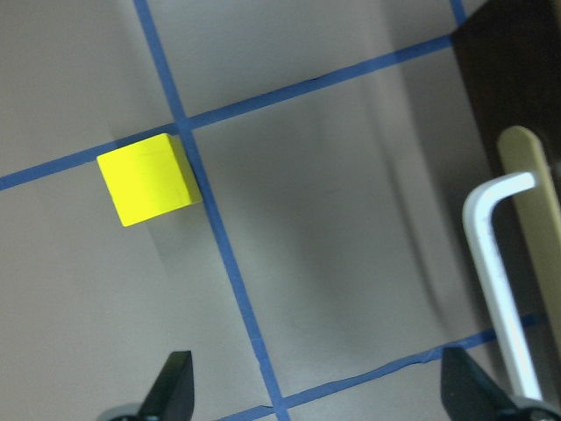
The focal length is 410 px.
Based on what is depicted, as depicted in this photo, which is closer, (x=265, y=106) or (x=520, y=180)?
(x=520, y=180)

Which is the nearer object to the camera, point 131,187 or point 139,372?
point 131,187

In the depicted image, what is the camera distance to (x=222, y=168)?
0.323 metres

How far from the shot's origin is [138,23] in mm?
313

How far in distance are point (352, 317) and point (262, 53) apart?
0.225 meters

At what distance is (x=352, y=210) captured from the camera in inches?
12.99

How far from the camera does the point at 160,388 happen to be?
4.69 inches

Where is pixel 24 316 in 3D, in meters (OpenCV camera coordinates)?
(-0.204, 0.082, 0.321)

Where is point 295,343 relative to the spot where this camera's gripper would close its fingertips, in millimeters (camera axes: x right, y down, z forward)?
(-2, 50, 173)

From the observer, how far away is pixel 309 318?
0.333 m

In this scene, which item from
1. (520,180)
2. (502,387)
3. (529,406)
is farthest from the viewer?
(502,387)

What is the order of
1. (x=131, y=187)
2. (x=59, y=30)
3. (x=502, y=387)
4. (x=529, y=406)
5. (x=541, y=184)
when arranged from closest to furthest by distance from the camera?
(x=529, y=406) → (x=541, y=184) → (x=131, y=187) → (x=59, y=30) → (x=502, y=387)

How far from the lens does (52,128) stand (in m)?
0.314

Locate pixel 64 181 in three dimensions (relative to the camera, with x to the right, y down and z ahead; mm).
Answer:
(-170, -24, 317)

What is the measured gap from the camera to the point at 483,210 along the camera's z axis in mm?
182

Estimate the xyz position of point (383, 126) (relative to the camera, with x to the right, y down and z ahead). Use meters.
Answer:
(0.081, -0.069, 0.328)

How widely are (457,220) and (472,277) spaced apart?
50 millimetres

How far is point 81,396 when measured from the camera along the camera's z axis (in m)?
0.327

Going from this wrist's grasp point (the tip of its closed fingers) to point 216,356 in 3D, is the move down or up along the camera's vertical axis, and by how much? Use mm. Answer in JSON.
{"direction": "down", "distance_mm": 60}

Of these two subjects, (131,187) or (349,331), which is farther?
(349,331)

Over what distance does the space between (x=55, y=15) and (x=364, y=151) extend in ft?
0.854

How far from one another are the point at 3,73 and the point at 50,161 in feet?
0.248

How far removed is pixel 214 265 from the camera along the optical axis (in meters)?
0.326

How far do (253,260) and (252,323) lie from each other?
0.051 metres

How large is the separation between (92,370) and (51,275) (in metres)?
0.083

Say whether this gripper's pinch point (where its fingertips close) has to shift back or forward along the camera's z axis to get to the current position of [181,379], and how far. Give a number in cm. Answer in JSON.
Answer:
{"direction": "back", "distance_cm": 3.1}

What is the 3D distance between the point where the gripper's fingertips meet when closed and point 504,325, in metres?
0.093
